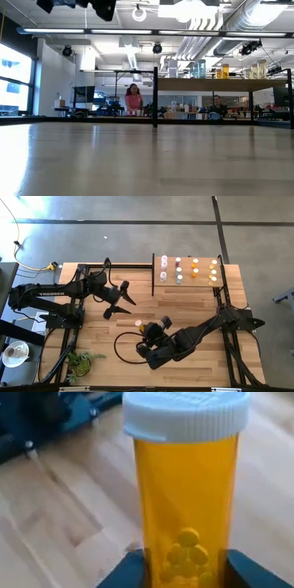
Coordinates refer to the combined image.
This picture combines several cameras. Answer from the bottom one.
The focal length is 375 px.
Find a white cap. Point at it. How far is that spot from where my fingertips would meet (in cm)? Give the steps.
Where the fingertips would meet: pixel (188, 565), depth ≈ 10.9 cm
White cap: pixel (187, 412), depth ≈ 7.7 cm
Ahead = object depth - fingertip depth = 7.7 - 10.9 = -3.2 cm
Right of the fingertips ≈ -0.3 cm
Down from the fingertips ≈ -3.7 cm
Total distance = √(ahead² + right² + down²) = √((-3.2)² + (-0.3)² + (-3.7)²) = 4.9 cm
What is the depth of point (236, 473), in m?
0.518
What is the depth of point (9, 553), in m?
0.442
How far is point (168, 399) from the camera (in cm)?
8.2
